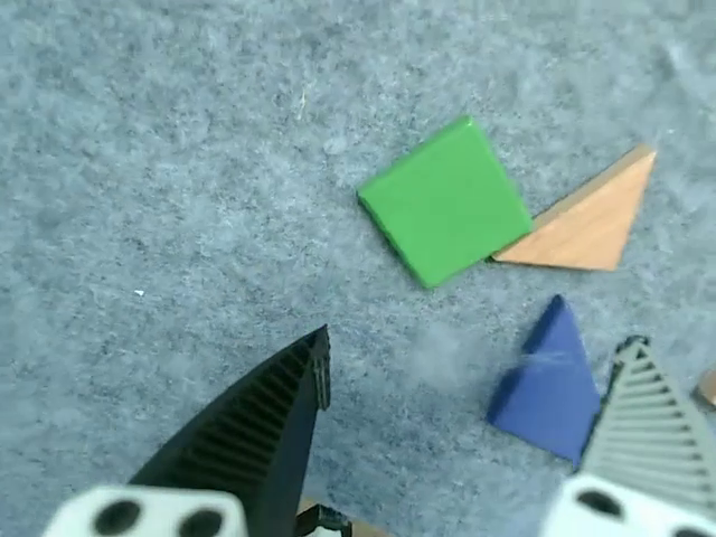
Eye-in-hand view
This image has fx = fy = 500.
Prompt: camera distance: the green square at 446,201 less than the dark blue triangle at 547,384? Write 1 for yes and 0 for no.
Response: 1

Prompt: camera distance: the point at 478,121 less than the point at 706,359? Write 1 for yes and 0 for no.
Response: 1

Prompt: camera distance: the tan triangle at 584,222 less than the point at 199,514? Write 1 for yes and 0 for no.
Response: 0

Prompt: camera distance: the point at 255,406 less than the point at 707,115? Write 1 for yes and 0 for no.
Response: 1

